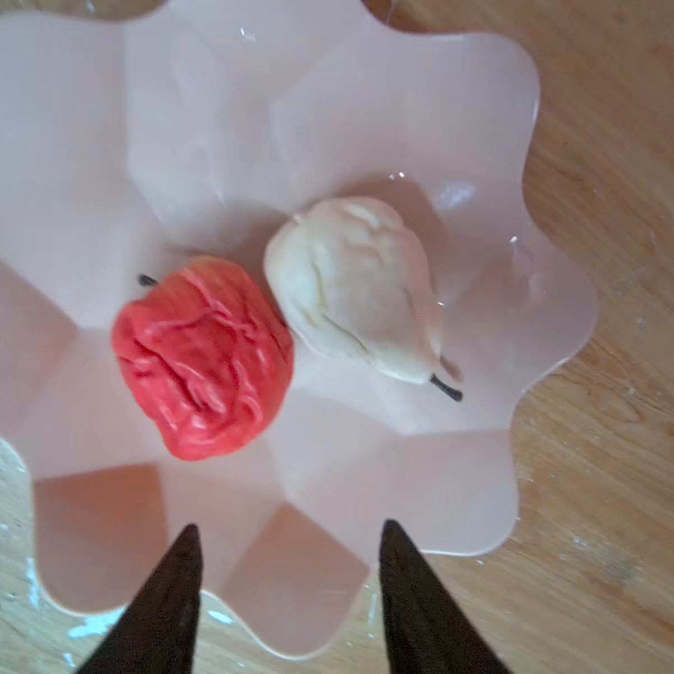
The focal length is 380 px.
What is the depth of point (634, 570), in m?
0.27
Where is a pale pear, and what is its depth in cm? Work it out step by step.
Pixel: (354, 293)
Opposite edges: (325, 199), (377, 370)
Size in pixels = √((377 − 325)² + (370 − 199)²) = 179 px
Physical size ≈ 6.8 cm
Depth = focal length × physical size ÷ size in pixels = 380 × 6.8 ÷ 179 = 14.4 cm
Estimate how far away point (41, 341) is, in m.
0.15
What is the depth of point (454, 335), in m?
0.19
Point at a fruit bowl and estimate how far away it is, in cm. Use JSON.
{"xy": [59, 175], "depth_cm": 14.3}
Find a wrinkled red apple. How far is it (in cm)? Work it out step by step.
Pixel: (202, 360)
Opposite edges: (159, 283), (259, 435)
Size in pixels = √((259 − 159)² + (435 − 283)²) = 182 px
Physical size ≈ 6.5 cm
Depth = focal length × physical size ÷ size in pixels = 380 × 6.5 ÷ 182 = 13.6 cm
